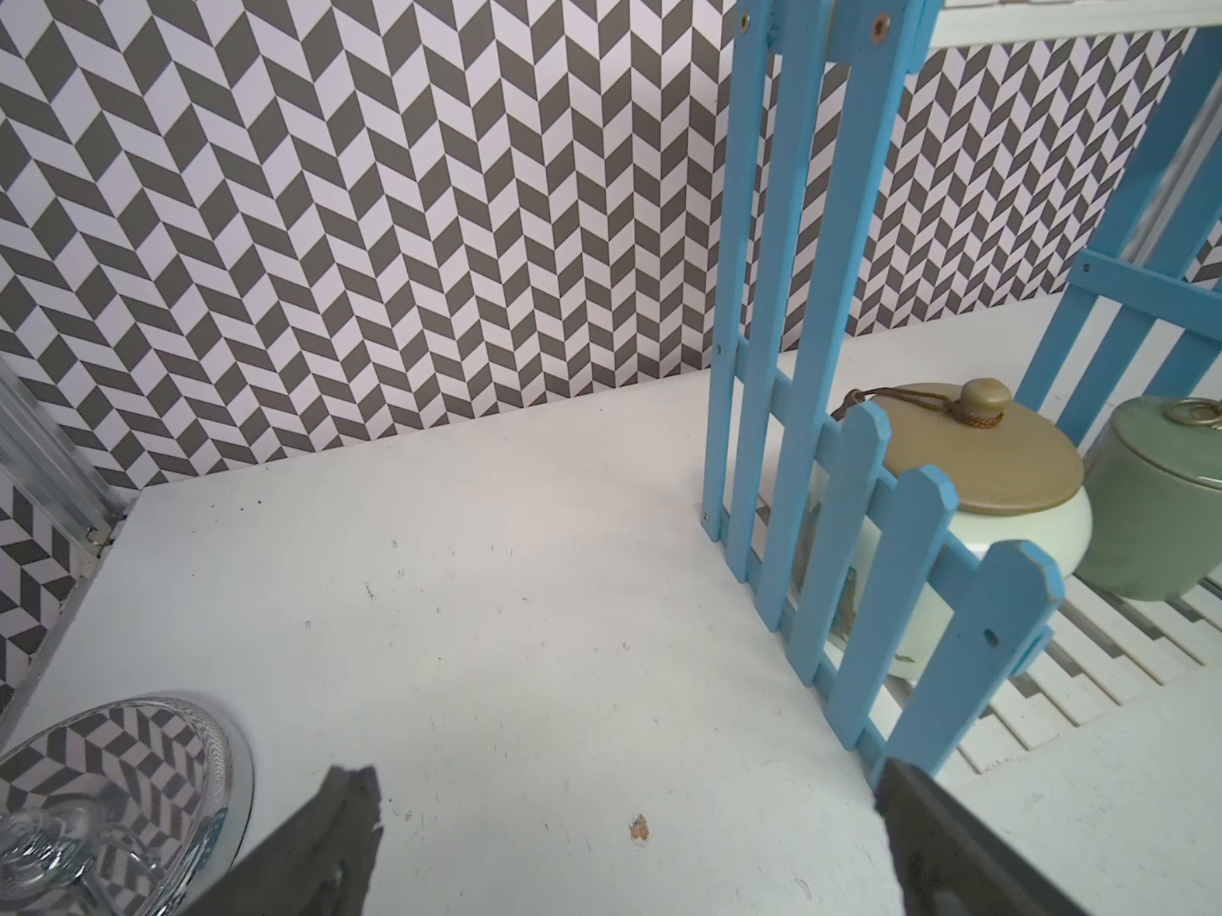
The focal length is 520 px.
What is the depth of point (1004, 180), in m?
0.563
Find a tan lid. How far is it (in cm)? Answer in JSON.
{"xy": [1010, 464], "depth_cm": 25.3}
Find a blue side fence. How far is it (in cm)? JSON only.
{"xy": [865, 27], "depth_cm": 16.4}
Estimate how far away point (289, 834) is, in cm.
7.5
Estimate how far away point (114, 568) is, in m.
0.409
